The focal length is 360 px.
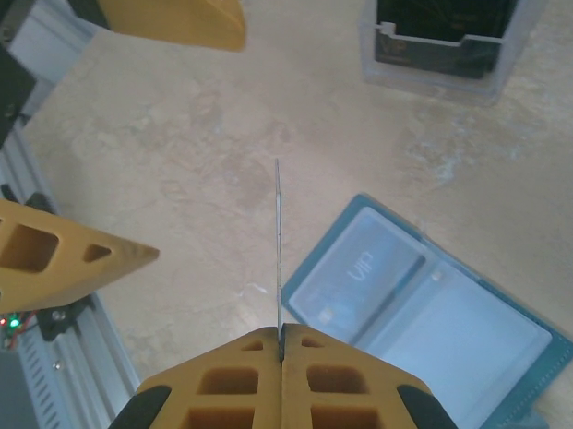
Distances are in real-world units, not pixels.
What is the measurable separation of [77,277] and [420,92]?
0.272 metres

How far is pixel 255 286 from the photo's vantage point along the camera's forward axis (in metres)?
0.301

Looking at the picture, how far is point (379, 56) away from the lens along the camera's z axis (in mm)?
293

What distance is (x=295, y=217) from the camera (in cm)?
30.2

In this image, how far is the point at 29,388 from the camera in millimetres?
386

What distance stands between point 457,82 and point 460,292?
154 mm

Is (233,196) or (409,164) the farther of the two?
(233,196)

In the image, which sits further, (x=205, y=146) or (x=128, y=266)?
(x=205, y=146)

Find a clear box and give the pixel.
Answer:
[432,81]

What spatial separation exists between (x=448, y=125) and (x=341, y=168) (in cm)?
8.4

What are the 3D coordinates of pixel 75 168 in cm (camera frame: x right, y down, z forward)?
(-27.4, -6.0, 46.5)

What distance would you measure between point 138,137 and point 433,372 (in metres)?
0.381

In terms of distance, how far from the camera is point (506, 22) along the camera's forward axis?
0.744 ft

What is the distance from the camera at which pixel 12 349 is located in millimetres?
401

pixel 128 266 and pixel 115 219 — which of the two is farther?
pixel 115 219

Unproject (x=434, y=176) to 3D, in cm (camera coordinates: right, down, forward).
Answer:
(10.6, -2.7, 26.1)

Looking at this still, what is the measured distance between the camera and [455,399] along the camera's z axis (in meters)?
0.214

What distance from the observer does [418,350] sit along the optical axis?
0.751 feet
